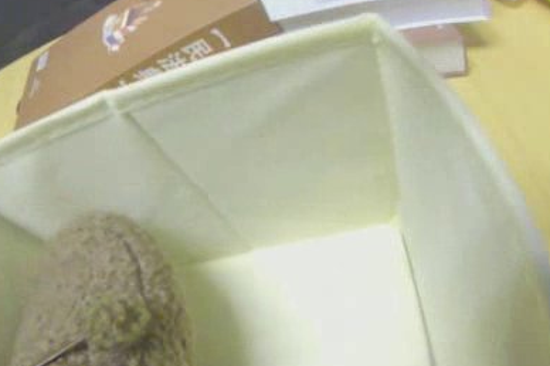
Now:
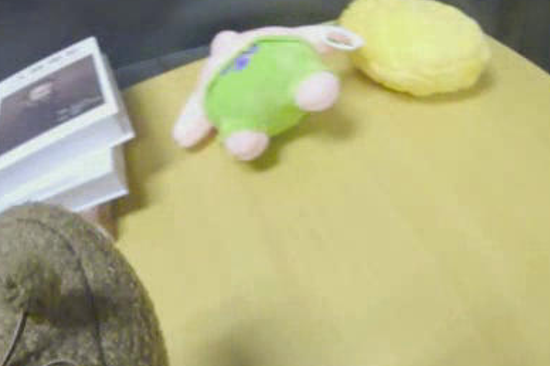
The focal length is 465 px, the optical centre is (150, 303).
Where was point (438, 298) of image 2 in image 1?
out of view
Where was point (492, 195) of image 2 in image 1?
out of view
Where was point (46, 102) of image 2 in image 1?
out of view
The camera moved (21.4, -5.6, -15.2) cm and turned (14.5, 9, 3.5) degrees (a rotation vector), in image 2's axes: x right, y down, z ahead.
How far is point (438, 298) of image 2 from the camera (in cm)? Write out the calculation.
In image 1: out of view, so can't triangulate
Depth by eye ≈ 31.1 cm
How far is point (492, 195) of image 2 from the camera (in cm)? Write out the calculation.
In image 1: out of view, so can't triangulate
Depth by eye ≈ 32.9 cm
